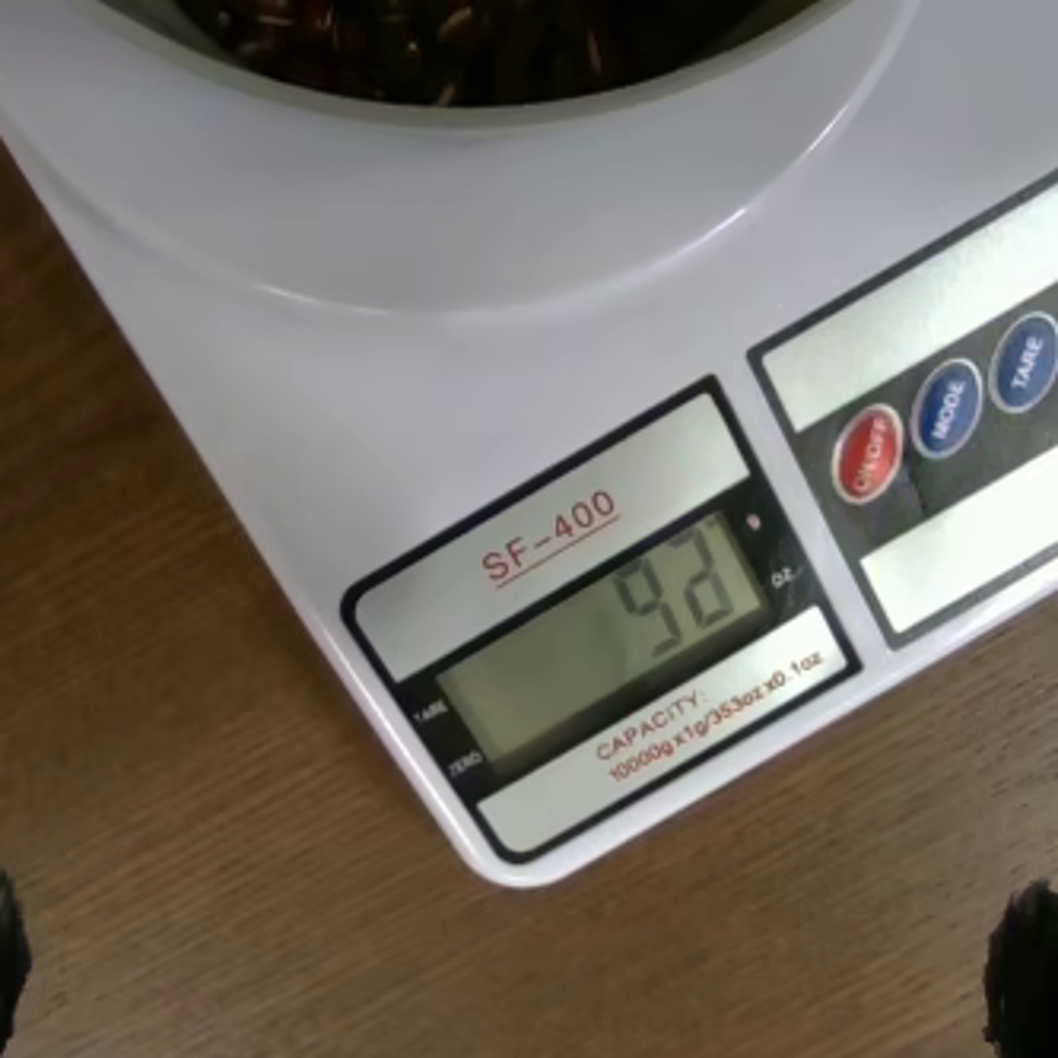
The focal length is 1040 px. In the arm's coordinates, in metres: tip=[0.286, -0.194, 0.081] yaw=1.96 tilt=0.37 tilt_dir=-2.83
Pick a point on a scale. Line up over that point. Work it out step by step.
Scale: pixel (602, 621)
Going straight down, the gripper lands at: (506, 743)
Gap right in the picture: about 0.016 m
Gap up in the picture: about 0.020 m
Picture right, in the arm's axes = (cos(yaw), sin(yaw)) = (cos(1.96), sin(1.96)) = (-0.379, 0.925)
Picture up, in the arm's axes = (-sin(yaw), cos(yaw)) = (-0.925, -0.379)
Move = gap right * picture right + gap up * picture up = 0.016 * (-0.379, 0.925) + 0.020 * (-0.925, -0.379) = (-0.025, 0.007) m
Goal = tip + move = (0.286, -0.194) + (-0.025, 0.007) = (0.261, -0.187) m
Distance to move = sqrt((-0.025)^2 + 0.007^2) = 0.026 m
Lined up before moving (within 0.02 m)? 0.026 >= 0.02, so no
